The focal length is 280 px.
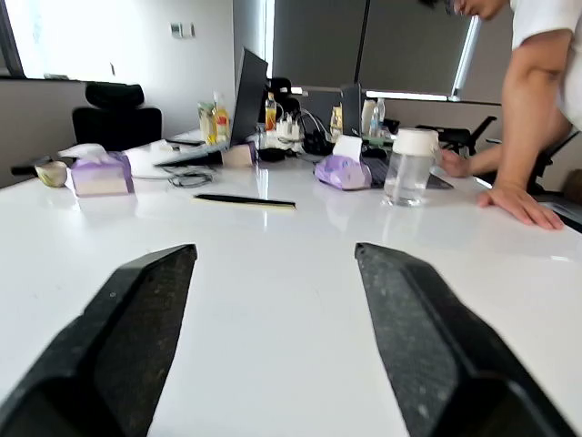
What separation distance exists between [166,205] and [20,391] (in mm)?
539

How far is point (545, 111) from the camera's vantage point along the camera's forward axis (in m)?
0.585

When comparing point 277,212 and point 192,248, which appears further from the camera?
point 277,212

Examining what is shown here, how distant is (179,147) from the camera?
1.052 m

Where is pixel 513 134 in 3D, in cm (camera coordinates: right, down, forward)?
(51.5, -22.5, 62.0)

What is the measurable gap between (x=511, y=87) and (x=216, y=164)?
763 mm

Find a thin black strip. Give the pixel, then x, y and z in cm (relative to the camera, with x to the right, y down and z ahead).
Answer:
(244,201), at (-8.5, -6.8, 57.7)

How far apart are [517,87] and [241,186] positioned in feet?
2.131

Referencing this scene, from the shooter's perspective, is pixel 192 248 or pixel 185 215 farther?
pixel 185 215

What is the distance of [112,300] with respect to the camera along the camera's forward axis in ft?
0.206

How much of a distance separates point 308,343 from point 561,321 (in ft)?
0.926

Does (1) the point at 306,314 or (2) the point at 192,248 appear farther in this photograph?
(1) the point at 306,314

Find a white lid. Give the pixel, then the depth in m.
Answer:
(416, 142), 0.545 m

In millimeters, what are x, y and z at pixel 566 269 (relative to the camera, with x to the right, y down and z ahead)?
(410, 50, 397)

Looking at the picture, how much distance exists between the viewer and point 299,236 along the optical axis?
1.482ft

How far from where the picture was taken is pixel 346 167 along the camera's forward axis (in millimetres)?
661

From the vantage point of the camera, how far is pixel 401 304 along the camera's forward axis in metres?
0.070

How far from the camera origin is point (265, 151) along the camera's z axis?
0.929m

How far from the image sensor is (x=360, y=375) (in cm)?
22.8
